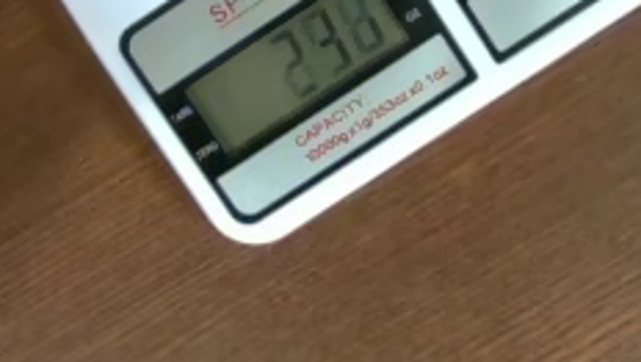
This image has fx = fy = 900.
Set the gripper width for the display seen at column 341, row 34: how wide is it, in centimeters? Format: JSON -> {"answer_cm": 1.9}
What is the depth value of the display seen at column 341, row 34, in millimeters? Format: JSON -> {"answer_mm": 213}
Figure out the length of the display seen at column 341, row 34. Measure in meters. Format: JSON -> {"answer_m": 0.051}
